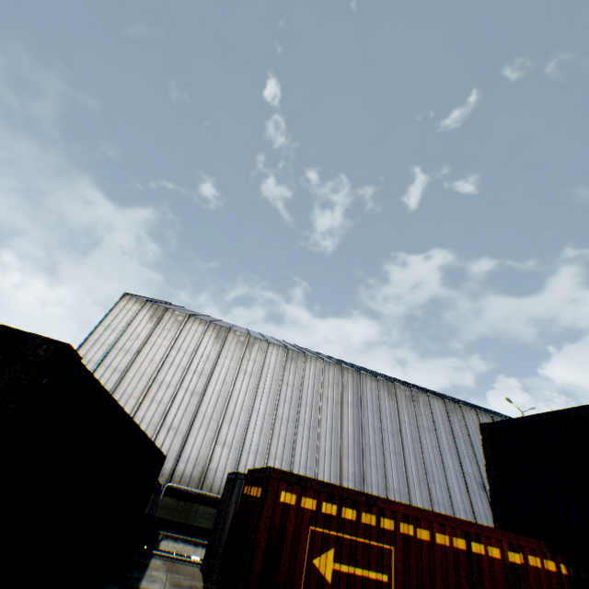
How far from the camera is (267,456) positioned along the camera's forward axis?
15672 mm

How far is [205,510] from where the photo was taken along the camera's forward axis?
13.4 m

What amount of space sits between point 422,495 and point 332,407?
6.97 meters

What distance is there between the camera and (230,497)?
9.65 m

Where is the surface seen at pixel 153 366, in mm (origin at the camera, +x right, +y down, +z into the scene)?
(-8147, 4166, 16984)

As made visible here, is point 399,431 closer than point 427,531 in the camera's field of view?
No

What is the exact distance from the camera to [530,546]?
683 cm

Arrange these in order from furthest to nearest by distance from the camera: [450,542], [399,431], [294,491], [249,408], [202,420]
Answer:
[399,431] → [249,408] → [202,420] → [450,542] → [294,491]

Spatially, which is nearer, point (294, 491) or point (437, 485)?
point (294, 491)

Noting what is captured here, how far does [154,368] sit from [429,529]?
50.0 ft

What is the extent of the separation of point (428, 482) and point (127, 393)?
18.1m

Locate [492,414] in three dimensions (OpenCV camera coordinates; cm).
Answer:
(1680, 1018, 2495)

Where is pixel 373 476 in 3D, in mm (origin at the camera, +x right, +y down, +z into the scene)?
(4542, 10492, 17000)

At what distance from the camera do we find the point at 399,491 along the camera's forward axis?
1692 centimetres

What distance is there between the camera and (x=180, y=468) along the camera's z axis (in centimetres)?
1411

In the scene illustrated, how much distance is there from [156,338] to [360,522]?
52.0ft

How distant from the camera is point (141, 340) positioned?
58.4 ft

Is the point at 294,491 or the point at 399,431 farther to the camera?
the point at 399,431

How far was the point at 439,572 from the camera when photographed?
19.7 ft

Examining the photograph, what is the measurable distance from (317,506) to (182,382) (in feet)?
42.6

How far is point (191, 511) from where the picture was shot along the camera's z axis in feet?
43.6

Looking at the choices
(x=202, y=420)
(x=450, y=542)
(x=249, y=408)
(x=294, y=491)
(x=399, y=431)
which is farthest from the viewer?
(x=399, y=431)

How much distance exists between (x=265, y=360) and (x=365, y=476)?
29.5 feet
